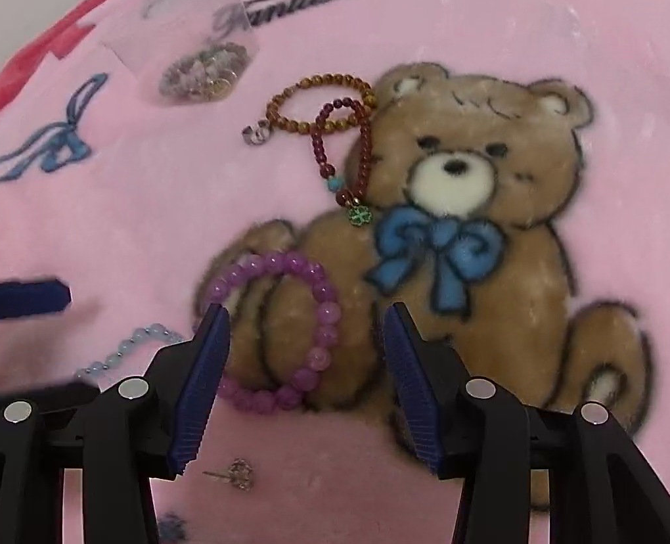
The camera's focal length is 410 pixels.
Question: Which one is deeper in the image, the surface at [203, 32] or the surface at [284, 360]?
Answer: the surface at [203, 32]

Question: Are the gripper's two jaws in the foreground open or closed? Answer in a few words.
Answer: Open, with a gap between

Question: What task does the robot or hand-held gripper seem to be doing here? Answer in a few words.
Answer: Picking up or sorting jewelry

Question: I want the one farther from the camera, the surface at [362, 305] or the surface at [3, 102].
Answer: the surface at [3, 102]

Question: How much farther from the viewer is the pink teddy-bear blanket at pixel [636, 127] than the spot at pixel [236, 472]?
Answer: 2.4 centimetres

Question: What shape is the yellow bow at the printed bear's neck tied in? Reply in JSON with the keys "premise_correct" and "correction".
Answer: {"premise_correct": false, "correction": "The bow at the bear's neck is blue, not yellow; it has two loops and two hanging tails."}

